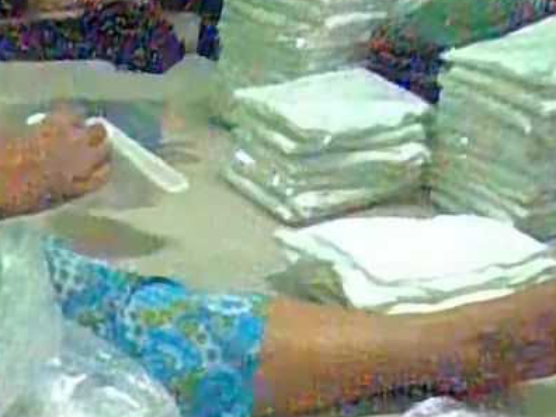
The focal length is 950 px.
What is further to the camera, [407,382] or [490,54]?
[490,54]

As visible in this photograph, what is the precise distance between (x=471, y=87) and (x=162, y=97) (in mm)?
517

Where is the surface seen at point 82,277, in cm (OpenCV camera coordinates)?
(-14.9, 5.2, 72.6)

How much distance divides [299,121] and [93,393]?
20.11 inches

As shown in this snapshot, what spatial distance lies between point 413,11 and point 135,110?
37.8 centimetres

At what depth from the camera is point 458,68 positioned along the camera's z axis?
1.00 m

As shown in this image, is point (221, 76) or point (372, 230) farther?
point (221, 76)

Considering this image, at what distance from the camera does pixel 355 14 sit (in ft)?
3.53

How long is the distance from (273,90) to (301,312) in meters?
0.37

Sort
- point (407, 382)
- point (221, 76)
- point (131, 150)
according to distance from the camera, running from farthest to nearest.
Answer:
point (221, 76), point (131, 150), point (407, 382)

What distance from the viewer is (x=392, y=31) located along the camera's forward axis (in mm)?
1109

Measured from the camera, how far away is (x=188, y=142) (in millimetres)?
1193

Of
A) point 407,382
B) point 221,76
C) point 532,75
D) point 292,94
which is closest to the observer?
point 407,382

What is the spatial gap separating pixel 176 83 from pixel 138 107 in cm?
10.8

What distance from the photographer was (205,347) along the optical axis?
0.73m

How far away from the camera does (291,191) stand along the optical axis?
3.331ft

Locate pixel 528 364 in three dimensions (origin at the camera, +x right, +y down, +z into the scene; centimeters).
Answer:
(20.0, 12.4, 75.4)

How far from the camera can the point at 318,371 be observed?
754 millimetres

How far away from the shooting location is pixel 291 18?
108.3 cm

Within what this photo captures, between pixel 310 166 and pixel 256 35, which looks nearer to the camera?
pixel 310 166

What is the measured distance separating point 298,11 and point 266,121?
0.448 feet

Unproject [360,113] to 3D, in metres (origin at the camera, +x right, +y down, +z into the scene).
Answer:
(0.091, -0.105, 1.054)

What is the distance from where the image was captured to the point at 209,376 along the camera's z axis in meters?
0.73
